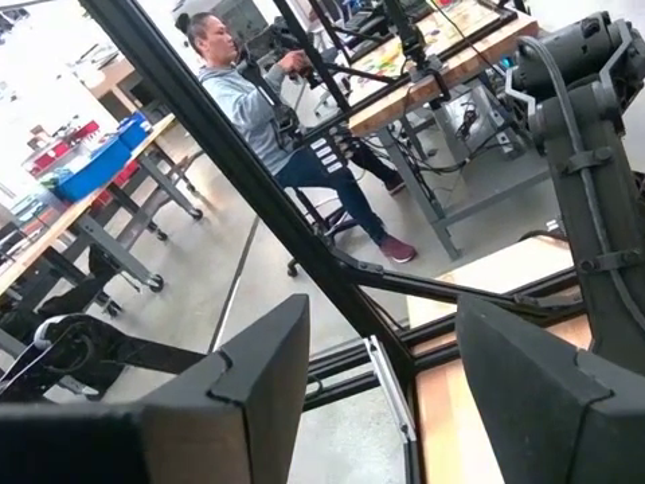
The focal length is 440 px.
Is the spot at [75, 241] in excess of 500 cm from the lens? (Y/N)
N

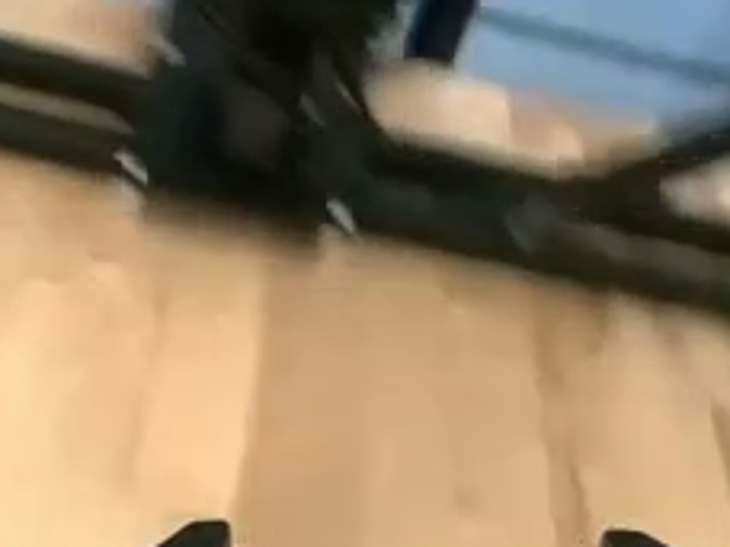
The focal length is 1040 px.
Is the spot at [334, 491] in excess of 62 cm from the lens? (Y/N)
N

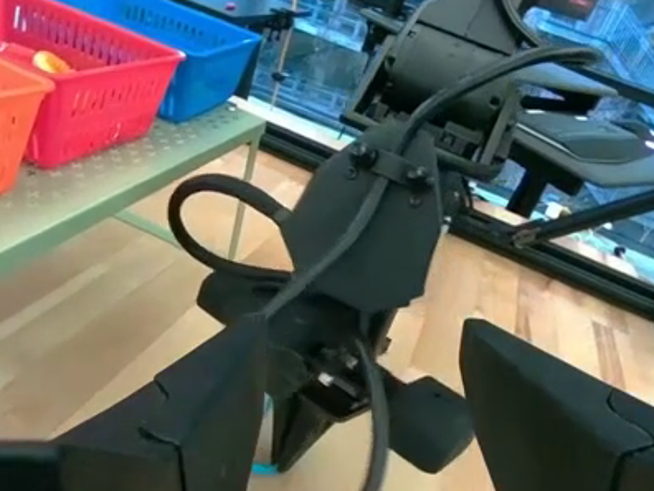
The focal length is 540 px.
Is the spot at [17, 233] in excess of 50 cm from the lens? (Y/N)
N

